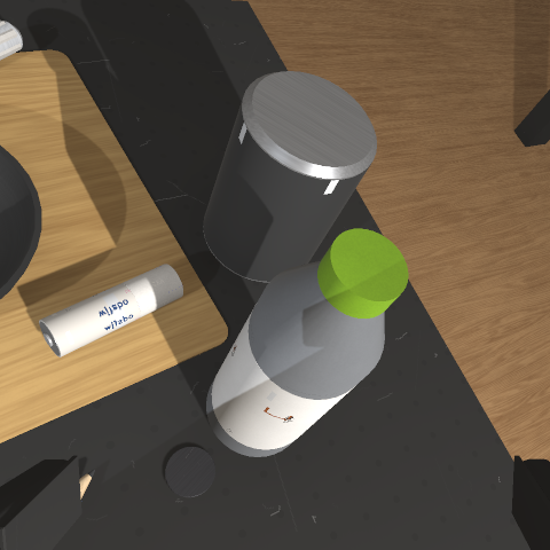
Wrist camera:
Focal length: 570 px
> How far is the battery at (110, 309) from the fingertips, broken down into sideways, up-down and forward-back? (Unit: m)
0.110 m left, 0.000 m up and 0.175 m forward
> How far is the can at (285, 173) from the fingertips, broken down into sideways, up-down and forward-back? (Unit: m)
0.019 m left, 0.068 m up and 0.171 m forward
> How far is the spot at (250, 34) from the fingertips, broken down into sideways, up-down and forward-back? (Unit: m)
0.071 m left, 0.193 m up and 0.398 m forward
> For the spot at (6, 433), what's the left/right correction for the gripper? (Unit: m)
0.146 m left
